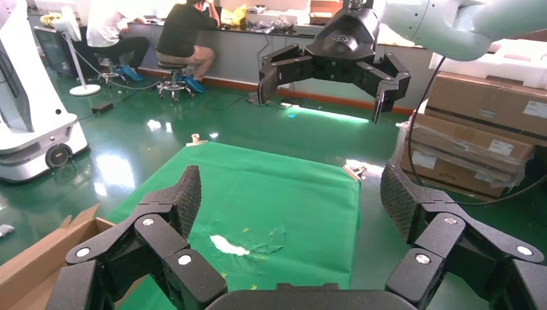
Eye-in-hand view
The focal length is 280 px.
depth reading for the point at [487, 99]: 1.63 m
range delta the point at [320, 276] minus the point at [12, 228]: -1.03 m
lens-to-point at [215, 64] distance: 3.57 m
